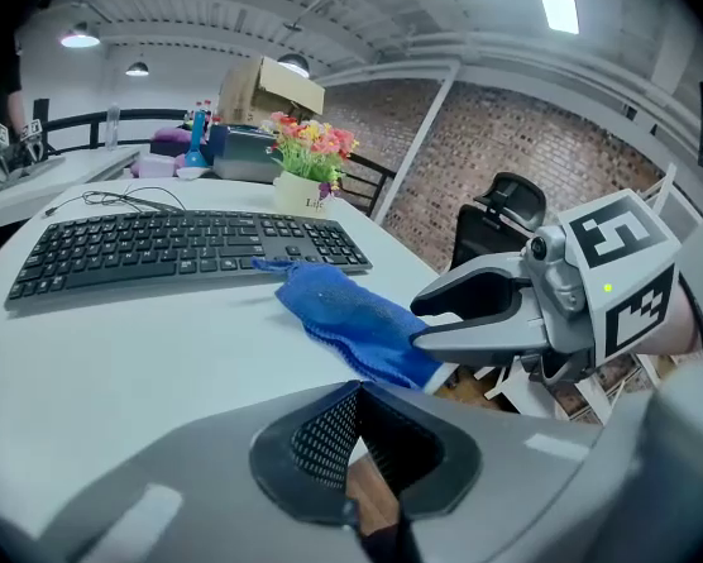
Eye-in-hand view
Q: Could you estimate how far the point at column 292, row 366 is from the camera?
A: ~13.3 centimeters
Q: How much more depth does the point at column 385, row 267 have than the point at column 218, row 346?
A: ~20.3 centimeters
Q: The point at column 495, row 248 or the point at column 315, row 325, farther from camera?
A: the point at column 495, row 248
